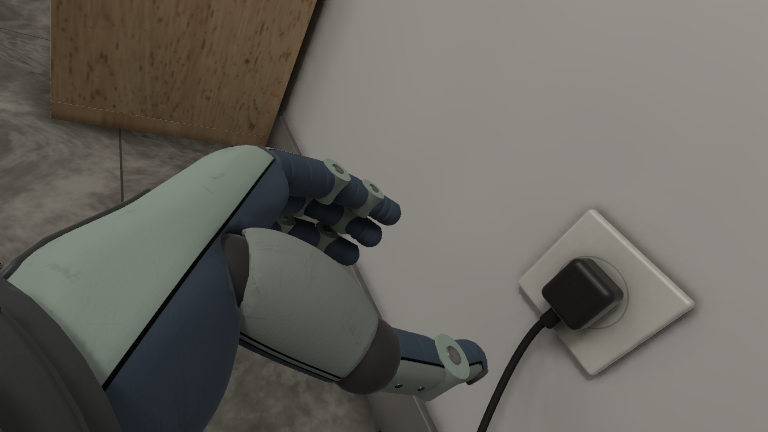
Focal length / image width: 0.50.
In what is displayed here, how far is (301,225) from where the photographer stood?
170 mm

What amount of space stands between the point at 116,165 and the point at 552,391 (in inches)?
24.21

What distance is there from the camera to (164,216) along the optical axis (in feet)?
0.234

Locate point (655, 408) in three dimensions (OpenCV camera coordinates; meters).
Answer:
(0.172, 0.122, 0.249)

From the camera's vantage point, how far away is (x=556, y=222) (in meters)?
0.305

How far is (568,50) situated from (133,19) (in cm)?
55.2

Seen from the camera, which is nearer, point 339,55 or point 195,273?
point 195,273

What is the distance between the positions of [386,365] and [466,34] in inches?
14.71

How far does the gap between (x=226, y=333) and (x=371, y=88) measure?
48.1cm

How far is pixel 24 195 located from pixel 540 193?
0.572 m

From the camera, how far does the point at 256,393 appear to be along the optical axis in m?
0.419

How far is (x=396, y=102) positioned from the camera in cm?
46.9

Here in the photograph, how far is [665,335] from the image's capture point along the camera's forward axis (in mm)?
246

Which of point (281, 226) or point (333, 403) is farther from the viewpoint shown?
point (333, 403)

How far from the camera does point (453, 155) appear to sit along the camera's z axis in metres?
0.393

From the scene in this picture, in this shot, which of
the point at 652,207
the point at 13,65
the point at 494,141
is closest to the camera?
the point at 652,207

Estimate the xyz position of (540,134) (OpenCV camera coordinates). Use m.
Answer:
(0.127, -0.066, 0.319)

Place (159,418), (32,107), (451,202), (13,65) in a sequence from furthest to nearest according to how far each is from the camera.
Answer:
(13,65)
(32,107)
(451,202)
(159,418)

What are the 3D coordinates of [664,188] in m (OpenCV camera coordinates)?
(0.179, -0.018, 0.250)

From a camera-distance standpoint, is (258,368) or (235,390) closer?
(235,390)

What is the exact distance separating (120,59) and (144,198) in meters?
0.618

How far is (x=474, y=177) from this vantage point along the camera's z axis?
14.61 inches

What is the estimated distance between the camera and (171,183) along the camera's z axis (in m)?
0.088
